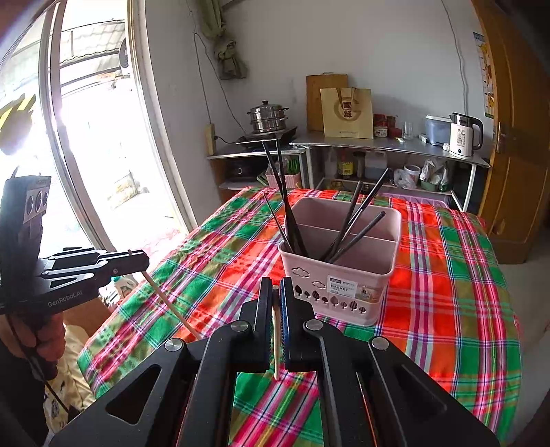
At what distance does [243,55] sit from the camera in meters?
1.28

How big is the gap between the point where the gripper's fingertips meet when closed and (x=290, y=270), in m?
0.16

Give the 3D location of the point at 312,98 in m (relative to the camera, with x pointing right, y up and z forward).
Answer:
(0.281, 0.954, 1.300)

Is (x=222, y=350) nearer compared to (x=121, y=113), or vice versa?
(x=222, y=350)

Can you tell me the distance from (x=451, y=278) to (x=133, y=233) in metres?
2.72

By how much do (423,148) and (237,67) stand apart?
148.2 cm

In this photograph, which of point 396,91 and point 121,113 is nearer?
point 396,91

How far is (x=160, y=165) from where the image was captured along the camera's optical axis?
1233mm

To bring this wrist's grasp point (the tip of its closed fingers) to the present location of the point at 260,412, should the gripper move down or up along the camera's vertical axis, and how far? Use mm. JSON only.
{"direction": "down", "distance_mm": 185}

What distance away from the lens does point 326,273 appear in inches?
9.74

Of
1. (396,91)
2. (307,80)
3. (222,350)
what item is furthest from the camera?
(307,80)

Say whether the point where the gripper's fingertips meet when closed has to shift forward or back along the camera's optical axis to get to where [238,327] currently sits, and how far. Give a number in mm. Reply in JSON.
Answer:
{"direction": "back", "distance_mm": 53}

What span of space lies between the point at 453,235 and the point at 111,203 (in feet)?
13.12

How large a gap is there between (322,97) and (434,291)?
119.9 cm

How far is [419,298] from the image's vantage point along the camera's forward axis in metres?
0.27

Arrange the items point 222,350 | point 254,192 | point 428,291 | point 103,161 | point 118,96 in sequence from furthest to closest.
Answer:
point 103,161 > point 118,96 > point 254,192 > point 428,291 > point 222,350

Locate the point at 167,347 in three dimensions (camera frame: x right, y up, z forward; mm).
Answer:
(-39, -43, 63)

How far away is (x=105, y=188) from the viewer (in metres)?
2.53

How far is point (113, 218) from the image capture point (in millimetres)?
2642

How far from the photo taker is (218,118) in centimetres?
141.6

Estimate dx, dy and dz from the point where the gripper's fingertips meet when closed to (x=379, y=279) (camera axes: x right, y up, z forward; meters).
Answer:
(0.116, -0.017, 0.079)

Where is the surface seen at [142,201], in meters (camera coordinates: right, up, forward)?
(-2.136, 0.474, 2.957)

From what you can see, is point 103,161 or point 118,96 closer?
point 118,96

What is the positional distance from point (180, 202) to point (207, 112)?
689mm

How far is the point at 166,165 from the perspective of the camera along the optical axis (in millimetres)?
1246

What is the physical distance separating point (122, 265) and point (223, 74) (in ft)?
5.75

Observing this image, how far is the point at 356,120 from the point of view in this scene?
107.6 cm
